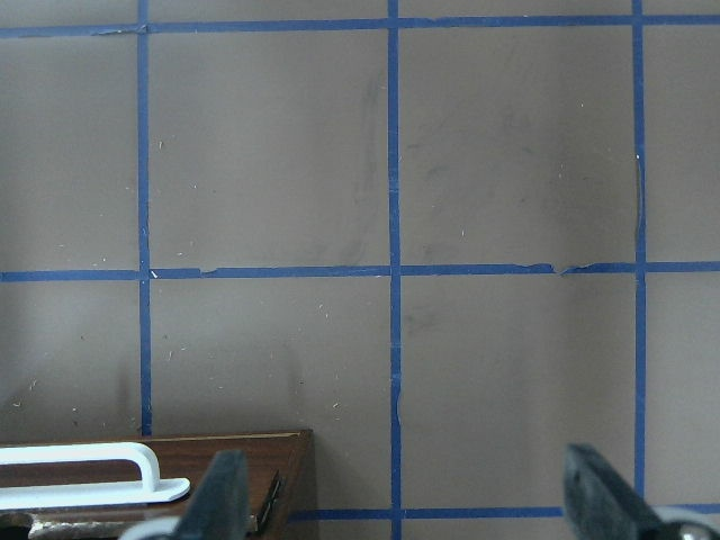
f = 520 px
Operator: Give me the range from the camera to the point at (x=12, y=429).
Robot: roughly 51.4 centimeters
Operator: Give me the direct distance from the point at (x=630, y=372) to the point at (x=489, y=317).
Robot: roughly 14.8 centimeters
Operator: How far from the camera would you say the point at (x=2, y=317) is?
Robot: roughly 51.1 centimeters
Operator: Find the distance between the point at (x=489, y=317) and the camera.
Robot: roughly 50.9 centimeters
